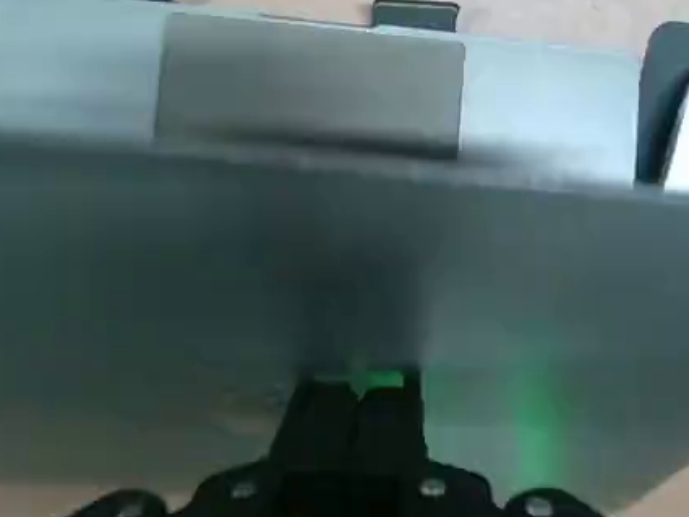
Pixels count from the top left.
The real-world distance between the spot at pixel 613,98 and the spot at pixel 422,17 is approximately 96 millimetres.
The real-world distance between the spot at pixel 493,106 and the spot at pixel 584,64 is approximately 48 millimetres.
The real-world distance between the spot at pixel 265,34 and the spot at pixel 328,482 is approximately 218 millimetres.
